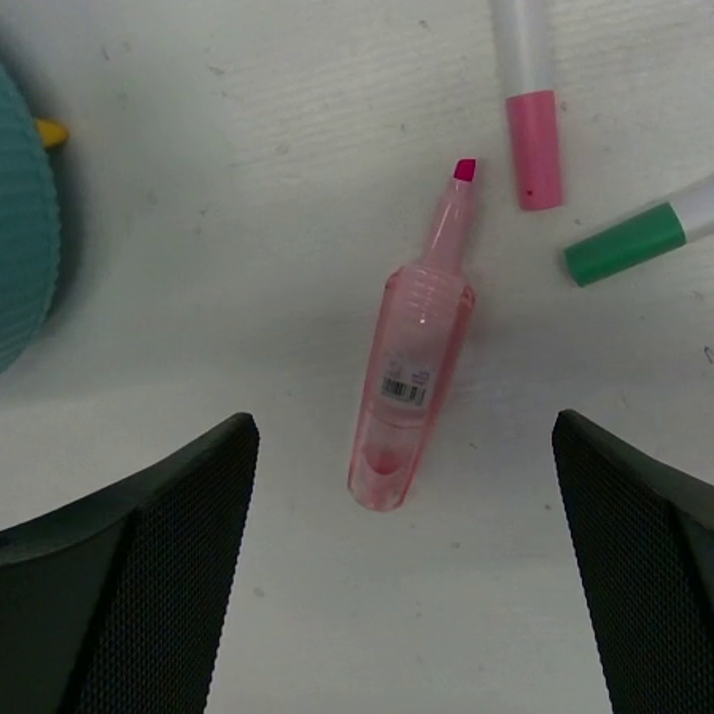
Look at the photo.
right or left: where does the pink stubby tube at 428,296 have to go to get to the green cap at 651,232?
Right.

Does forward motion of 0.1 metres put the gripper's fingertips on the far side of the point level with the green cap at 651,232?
Yes.

